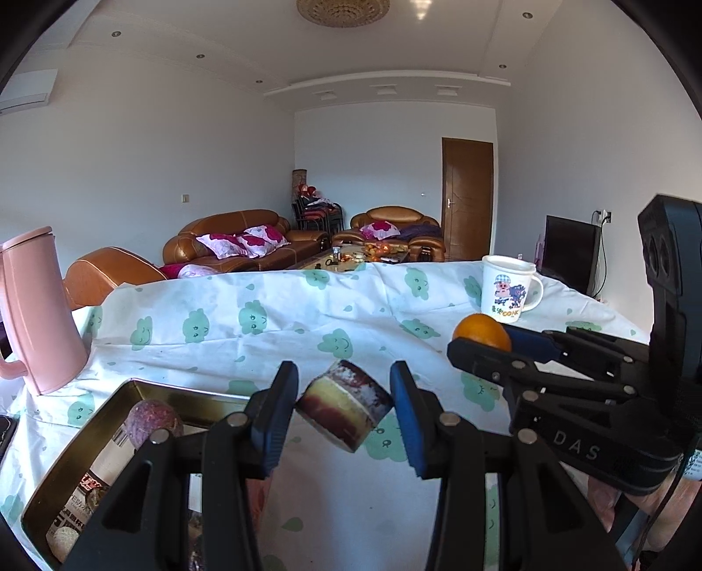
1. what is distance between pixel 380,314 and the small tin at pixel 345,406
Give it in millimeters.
roughly 337 mm
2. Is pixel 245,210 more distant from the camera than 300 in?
no
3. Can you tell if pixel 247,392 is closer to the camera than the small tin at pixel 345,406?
no
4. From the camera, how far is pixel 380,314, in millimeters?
426 mm from the camera.
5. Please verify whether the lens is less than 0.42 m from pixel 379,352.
yes
